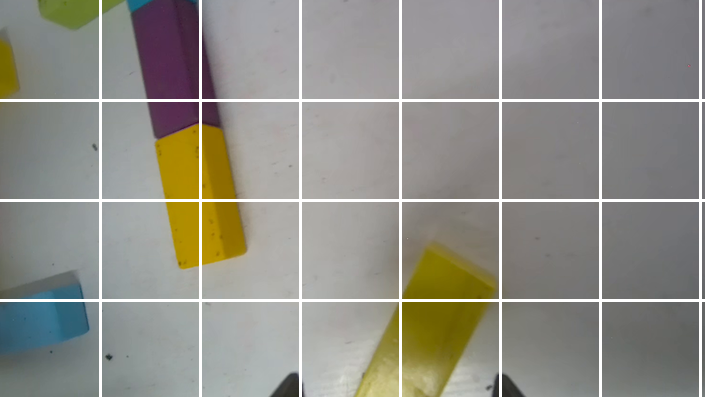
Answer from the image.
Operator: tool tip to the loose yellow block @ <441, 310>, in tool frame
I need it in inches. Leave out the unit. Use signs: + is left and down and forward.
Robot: -0.7, -0.1, 1.1
